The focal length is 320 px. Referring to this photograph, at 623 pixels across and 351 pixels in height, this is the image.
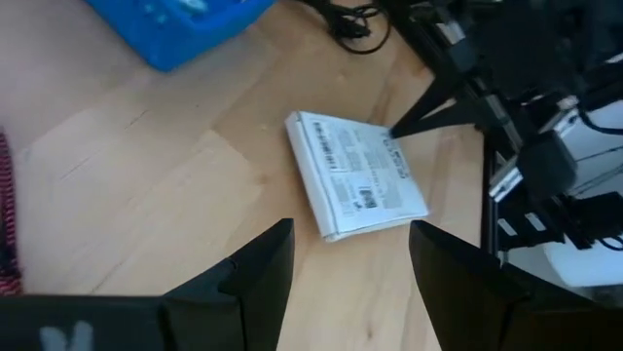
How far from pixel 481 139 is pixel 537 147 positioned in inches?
10.07

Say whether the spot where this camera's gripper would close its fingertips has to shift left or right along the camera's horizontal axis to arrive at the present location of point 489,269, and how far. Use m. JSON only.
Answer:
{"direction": "right", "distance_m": 0.029}

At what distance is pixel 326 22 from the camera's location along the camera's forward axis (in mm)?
308

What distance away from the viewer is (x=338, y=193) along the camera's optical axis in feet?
0.68

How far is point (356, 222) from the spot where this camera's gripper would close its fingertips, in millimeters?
95

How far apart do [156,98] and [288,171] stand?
0.09 metres

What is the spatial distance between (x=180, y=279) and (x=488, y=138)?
461 millimetres

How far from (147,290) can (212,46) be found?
148 millimetres

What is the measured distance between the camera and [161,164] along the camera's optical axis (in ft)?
0.53

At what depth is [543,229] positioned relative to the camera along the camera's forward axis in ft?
1.74

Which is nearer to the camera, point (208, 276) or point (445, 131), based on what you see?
point (208, 276)

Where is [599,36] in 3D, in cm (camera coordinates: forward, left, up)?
(19.2, -17.5, 8.7)

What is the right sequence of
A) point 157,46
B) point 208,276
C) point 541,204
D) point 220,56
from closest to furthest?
1. point 208,276
2. point 157,46
3. point 220,56
4. point 541,204

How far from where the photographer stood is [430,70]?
16.69 inches

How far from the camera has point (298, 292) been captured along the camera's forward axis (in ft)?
0.61

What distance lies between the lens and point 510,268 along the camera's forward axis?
0.232 feet

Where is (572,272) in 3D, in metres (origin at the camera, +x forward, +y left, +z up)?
(2.810, -2.331, -0.843)

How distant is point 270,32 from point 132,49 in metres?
0.11

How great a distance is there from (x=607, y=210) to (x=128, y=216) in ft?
2.18

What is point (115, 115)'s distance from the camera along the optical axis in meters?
0.16

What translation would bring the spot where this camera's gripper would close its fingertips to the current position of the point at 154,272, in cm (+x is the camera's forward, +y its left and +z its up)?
(3.4, 8.4, -2.4)

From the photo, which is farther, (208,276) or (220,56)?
(220,56)

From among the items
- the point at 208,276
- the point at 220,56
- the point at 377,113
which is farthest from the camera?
the point at 377,113

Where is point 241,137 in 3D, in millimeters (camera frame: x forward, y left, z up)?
(199, 46, 26)

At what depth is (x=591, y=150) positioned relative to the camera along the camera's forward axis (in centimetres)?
280.9

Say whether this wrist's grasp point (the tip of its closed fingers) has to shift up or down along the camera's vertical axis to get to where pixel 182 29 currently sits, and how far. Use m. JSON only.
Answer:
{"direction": "up", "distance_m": 0.087}

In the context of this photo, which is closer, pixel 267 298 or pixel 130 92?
pixel 267 298
